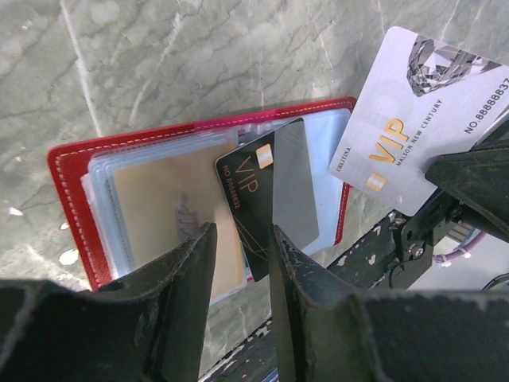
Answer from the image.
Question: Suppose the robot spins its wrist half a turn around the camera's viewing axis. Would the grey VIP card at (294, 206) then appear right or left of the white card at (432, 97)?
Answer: right

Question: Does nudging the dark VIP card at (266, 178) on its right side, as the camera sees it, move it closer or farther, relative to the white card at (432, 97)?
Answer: farther

